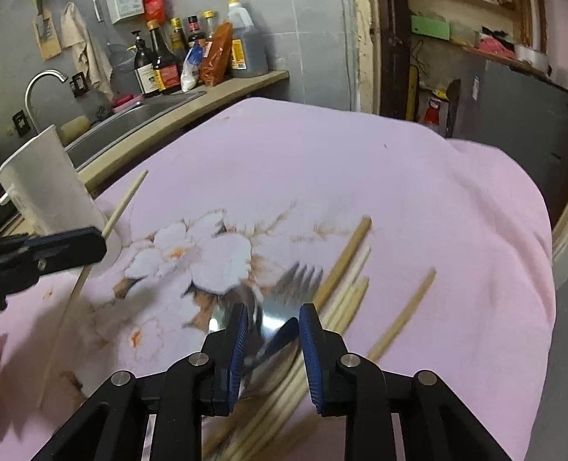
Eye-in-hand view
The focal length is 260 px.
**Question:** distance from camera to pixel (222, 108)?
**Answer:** 53.9 centimetres

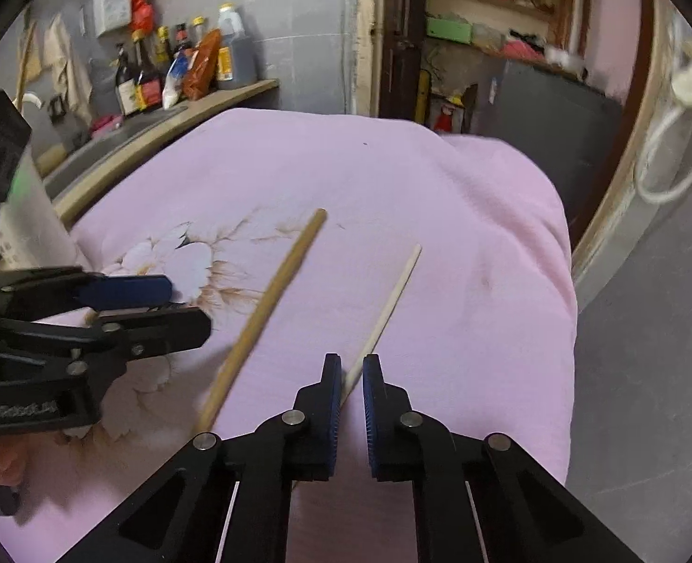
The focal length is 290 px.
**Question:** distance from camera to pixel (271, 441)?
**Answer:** 6.7 centimetres

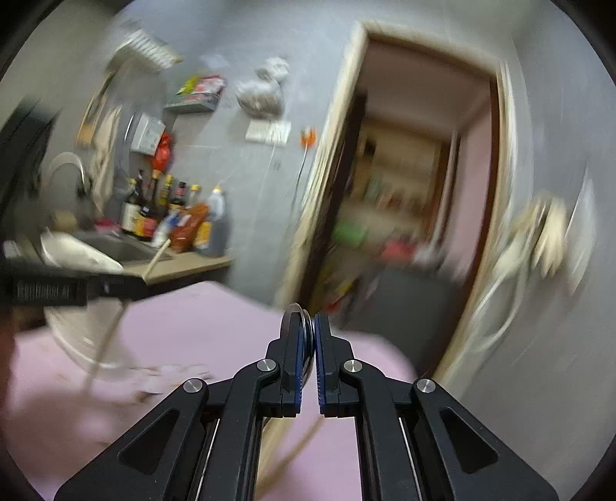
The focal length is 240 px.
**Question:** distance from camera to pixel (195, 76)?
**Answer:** 76.0 centimetres

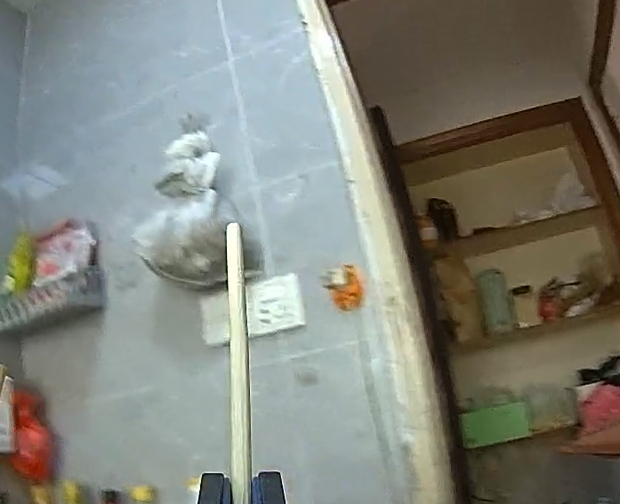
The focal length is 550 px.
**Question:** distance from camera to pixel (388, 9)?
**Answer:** 188.8 centimetres

